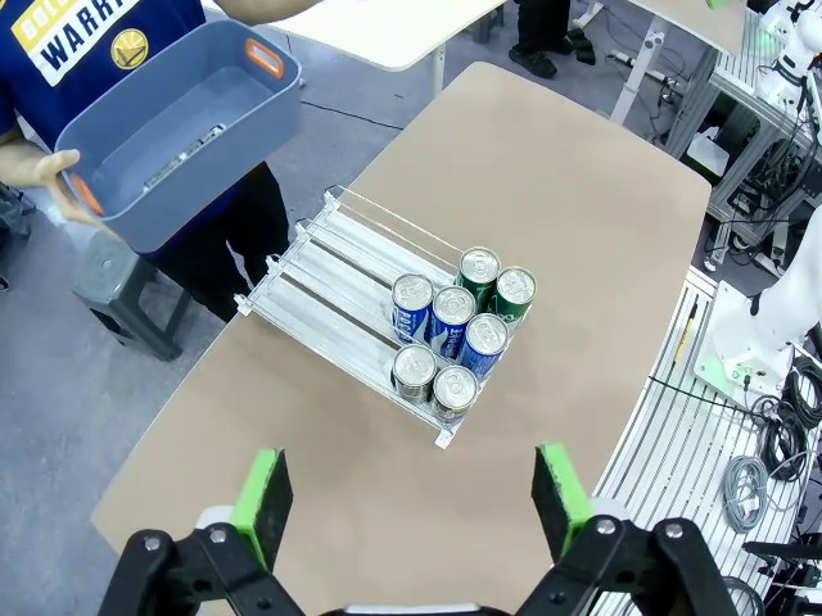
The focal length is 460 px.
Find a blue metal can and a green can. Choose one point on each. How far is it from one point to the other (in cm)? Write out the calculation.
Blue metal can: at (455, 304), depth ≈ 54.9 cm
Green can: at (478, 262), depth ≈ 57.3 cm
Offset across the image ≈ 6.2 cm
Depth offset = 57.3 − 54.9 = 2.4 cm
Total distance = √(offset across the image² + depth offset²) = √(6.2² + 2.4²) = 6.6 cm
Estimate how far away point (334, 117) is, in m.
2.11
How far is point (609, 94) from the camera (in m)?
2.23
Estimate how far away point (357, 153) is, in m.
2.01
